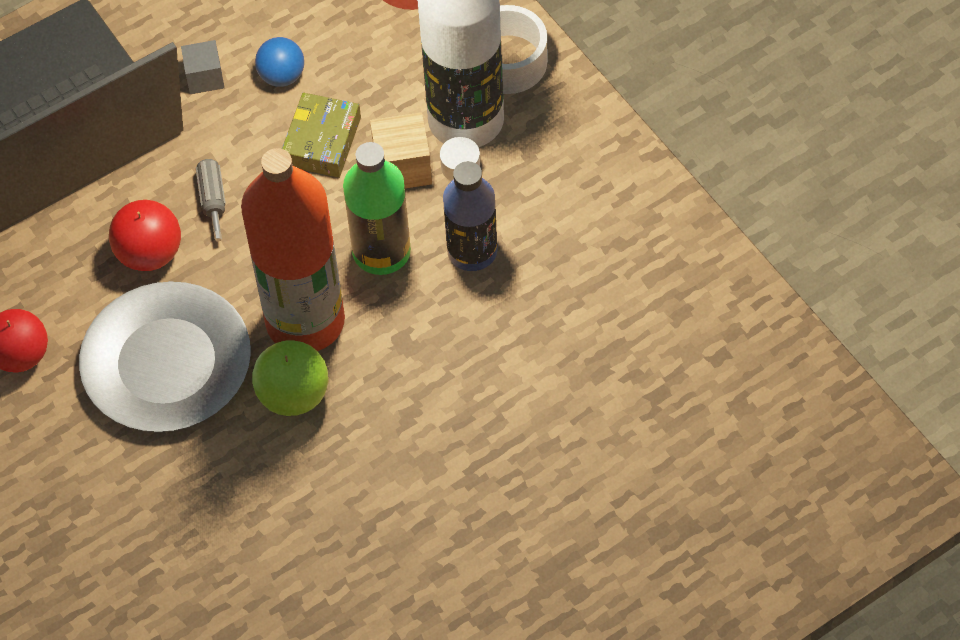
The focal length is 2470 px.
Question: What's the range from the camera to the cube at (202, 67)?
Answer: 2.84 m.

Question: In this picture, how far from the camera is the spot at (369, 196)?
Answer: 2.61 m.

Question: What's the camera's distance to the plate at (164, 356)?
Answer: 2.69 m.

